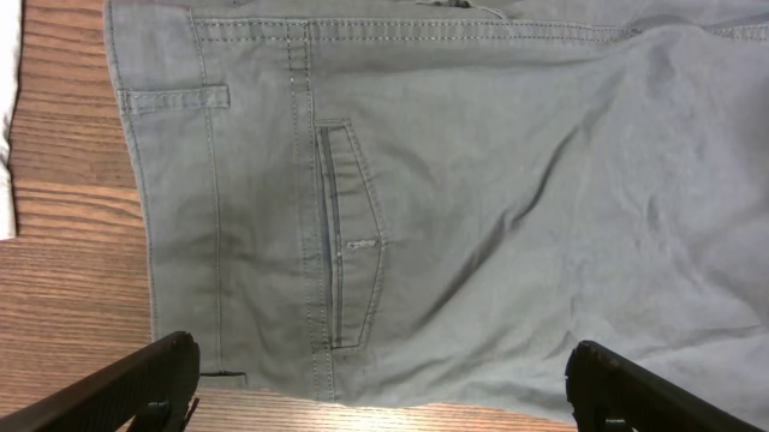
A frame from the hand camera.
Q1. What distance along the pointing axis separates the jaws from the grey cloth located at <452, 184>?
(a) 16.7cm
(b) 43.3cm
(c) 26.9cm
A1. (a)

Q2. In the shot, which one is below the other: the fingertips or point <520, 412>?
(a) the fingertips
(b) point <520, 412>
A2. (b)

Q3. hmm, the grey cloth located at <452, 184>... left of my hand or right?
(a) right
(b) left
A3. (a)

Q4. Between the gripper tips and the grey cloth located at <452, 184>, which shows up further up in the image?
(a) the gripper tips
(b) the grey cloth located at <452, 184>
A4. (b)

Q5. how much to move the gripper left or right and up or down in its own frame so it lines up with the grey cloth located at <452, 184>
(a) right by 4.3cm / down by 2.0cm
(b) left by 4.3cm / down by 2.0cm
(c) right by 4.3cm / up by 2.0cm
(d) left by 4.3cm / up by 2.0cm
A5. (a)

